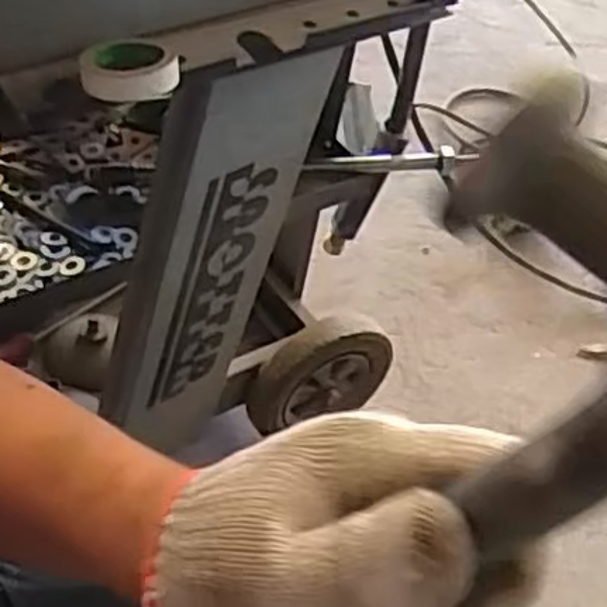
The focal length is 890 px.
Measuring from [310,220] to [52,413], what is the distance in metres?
0.670

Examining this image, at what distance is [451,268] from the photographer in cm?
137.6

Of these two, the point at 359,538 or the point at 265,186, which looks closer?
the point at 359,538

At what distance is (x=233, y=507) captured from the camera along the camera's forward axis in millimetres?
258

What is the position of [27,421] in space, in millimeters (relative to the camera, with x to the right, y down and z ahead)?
(-117, 50, 370)

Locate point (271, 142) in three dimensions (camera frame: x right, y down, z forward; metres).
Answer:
(-0.026, -0.129, 0.710)

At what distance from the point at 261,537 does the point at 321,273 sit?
116.5 centimetres

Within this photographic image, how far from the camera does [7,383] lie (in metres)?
0.406

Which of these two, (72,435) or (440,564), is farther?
(72,435)

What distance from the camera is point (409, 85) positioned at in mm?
1010

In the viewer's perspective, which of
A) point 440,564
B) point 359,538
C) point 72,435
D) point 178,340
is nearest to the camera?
point 440,564

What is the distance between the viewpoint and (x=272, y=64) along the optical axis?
642 mm

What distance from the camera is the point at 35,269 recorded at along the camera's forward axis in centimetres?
77.8

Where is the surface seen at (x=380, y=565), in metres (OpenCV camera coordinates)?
(0.018, 0.063, 0.216)

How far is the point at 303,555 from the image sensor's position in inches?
9.26

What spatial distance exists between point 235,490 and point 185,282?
1.869ft

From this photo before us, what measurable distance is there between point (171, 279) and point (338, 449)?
576 mm

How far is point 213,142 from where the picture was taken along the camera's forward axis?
0.703 meters

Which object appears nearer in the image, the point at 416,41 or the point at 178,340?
the point at 178,340

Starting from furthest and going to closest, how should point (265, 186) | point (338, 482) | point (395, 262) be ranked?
point (395, 262)
point (265, 186)
point (338, 482)

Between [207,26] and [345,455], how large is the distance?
421 mm

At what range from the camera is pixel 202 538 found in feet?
0.858

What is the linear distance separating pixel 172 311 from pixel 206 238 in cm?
9.0
